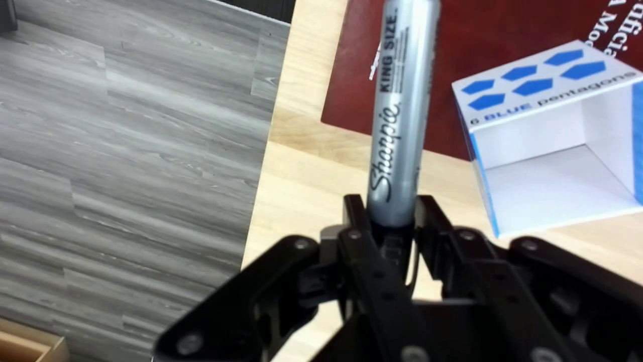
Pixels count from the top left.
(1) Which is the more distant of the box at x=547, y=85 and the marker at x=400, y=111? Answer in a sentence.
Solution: Given the box at x=547, y=85 and the marker at x=400, y=111, the farther one from the lens is the box.
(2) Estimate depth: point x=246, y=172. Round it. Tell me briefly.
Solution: The camera is separated from point x=246, y=172 by 150 cm.
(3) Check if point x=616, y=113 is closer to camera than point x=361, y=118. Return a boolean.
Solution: true
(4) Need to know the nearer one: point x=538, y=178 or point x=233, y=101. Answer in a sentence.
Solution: Between point x=538, y=178 and point x=233, y=101, the one closer to the camera is point x=538, y=178.
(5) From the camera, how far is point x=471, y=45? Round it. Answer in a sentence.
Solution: From where the picture was taken, point x=471, y=45 is about 28 cm away.
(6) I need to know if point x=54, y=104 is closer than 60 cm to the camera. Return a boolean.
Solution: false
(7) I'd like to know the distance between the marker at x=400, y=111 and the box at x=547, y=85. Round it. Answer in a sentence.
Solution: The Euclidean distance from the marker at x=400, y=111 to the box at x=547, y=85 measures 14 cm.
